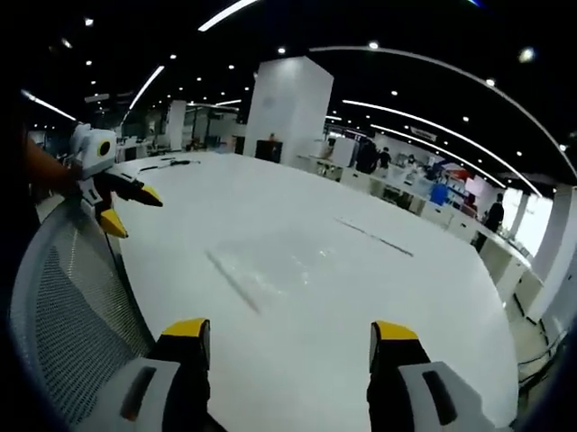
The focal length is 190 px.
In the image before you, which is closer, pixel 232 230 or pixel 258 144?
pixel 232 230

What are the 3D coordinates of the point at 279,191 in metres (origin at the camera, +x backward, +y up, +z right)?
(-0.778, 0.156, -0.040)

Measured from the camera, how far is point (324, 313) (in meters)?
0.264

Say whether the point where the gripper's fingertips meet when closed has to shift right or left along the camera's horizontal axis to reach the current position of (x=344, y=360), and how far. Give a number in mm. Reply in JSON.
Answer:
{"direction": "right", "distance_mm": 59}

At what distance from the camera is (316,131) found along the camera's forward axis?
2849mm

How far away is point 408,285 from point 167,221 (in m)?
0.591

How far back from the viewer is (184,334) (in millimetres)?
76

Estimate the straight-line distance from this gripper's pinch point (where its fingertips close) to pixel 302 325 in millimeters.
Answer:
137

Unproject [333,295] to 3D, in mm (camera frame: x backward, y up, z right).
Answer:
(-302, -113, 73)

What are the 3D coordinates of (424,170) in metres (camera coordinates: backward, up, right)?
(-4.324, 1.693, 3.905)

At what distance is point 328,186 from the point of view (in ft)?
3.411

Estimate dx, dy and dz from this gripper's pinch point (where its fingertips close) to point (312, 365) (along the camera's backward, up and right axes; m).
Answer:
(-0.056, -0.109, 0.016)

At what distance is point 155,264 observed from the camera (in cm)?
27.4

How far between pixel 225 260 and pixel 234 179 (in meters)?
0.602

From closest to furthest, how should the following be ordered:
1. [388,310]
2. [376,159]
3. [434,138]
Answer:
[388,310] → [376,159] → [434,138]

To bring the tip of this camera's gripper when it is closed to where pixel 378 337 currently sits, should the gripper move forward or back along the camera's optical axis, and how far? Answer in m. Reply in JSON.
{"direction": "back", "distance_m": 0.048}

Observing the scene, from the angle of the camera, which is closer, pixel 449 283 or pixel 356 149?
pixel 449 283

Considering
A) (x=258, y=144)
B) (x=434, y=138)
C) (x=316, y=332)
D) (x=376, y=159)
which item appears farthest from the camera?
(x=434, y=138)

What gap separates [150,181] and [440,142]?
21.055 feet

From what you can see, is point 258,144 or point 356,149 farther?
point 258,144

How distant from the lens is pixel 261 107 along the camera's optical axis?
2.623 metres

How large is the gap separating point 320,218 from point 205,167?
780mm

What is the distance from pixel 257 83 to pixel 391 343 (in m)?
3.613

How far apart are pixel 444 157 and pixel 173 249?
20.877 feet

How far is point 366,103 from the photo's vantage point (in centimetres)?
370.4

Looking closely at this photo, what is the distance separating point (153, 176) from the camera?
717 millimetres

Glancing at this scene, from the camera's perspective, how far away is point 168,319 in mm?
193
